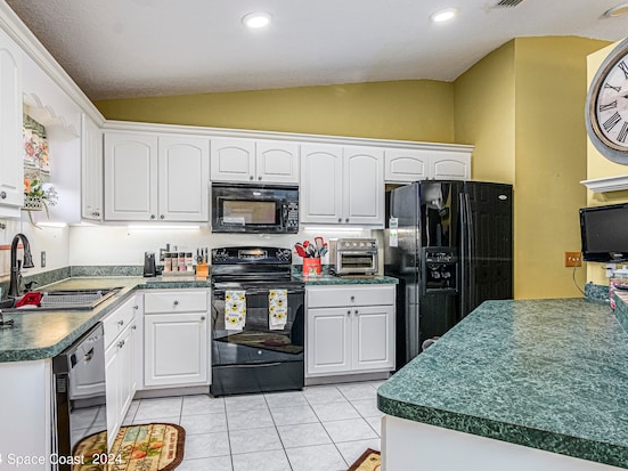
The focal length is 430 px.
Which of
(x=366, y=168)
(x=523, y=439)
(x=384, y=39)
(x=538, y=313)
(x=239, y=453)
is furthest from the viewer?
(x=366, y=168)

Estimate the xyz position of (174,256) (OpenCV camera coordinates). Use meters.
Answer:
(-1.16, 0.17, 3.67)

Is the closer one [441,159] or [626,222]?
[626,222]

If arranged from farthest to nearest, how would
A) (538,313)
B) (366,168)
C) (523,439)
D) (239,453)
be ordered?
(366,168) > (239,453) > (538,313) > (523,439)

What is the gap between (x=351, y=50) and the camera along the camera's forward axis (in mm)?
3429

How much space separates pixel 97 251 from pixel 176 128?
1.25 m

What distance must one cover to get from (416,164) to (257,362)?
7.47 feet

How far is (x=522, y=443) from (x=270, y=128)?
3651 mm

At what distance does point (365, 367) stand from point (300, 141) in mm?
2019

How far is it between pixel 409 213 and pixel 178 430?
2.35 meters

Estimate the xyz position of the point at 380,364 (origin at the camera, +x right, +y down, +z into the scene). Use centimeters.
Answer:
(56, 109, 365)

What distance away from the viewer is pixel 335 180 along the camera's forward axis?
3.91m

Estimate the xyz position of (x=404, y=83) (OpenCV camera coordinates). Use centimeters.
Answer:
(93, -156, 446)

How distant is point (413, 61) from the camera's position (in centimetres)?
389

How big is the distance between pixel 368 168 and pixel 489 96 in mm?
1315

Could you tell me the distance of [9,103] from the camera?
196cm

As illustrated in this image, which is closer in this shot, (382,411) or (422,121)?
(382,411)

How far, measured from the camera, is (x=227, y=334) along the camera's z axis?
10.9 feet

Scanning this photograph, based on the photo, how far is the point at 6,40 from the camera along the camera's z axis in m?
1.90

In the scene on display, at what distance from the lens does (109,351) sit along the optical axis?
2398 millimetres

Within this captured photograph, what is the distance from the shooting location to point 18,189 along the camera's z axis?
205 centimetres

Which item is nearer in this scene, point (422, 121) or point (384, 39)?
point (384, 39)

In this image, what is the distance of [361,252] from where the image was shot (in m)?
3.79
